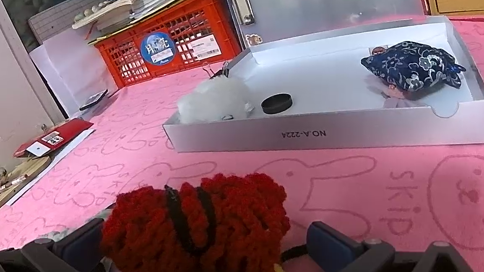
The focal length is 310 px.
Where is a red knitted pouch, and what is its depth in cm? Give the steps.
Position in the image: (198, 220)
Endpoints: (115, 202), (281, 247)
Apparent size = sqrt((281 - 115)^2 + (247 - 202)^2) = 172 px
Real size ≈ 7.2 cm
Depth = focal length * real size / apparent size = 310 * 7.2 / 172 = 13.0 cm
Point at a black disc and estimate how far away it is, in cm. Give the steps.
Position in the image: (277, 103)
Endpoints: (261, 108), (292, 99)
Apparent size = sqrt((292 - 261)^2 + (108 - 99)^2) = 32 px
Real size ≈ 3.4 cm
Depth = focal length * real size / apparent size = 310 * 3.4 / 32 = 32.9 cm
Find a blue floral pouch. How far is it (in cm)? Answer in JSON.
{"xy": [410, 71], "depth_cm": 20.7}
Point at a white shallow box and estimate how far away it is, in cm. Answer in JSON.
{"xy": [332, 134], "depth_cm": 22.8}
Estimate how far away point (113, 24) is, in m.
0.71
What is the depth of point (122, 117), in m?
0.57
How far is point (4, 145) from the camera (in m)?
0.58
